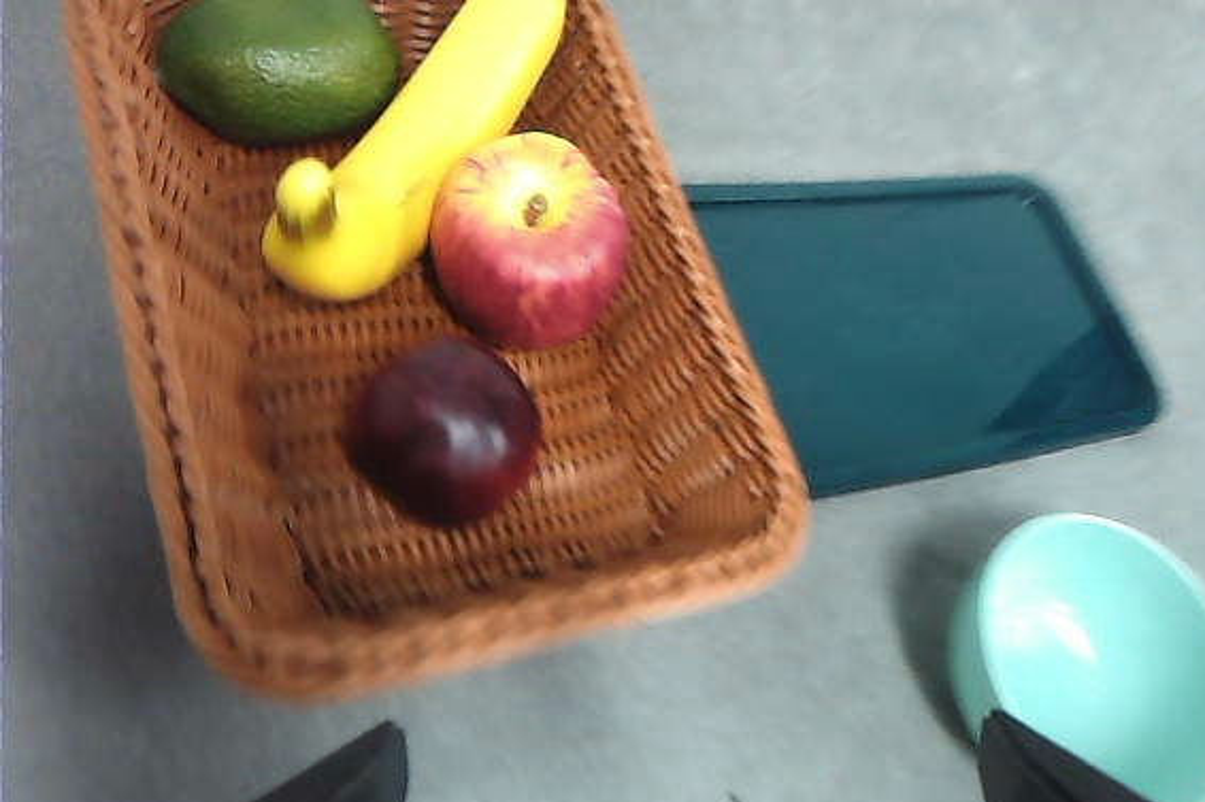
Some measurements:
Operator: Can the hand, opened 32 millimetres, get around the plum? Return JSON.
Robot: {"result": false}
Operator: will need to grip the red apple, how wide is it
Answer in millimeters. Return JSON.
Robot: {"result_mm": 69}
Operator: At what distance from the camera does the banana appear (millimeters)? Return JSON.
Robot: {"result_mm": 347}
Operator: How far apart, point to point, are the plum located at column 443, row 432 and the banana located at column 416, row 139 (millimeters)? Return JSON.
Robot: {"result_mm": 123}
